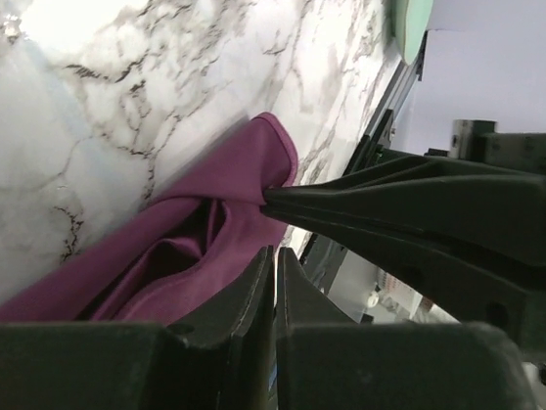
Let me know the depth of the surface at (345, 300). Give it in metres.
0.613
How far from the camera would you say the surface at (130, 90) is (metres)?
0.130
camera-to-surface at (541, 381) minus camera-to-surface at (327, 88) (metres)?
-0.192
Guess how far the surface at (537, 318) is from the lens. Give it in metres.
0.093
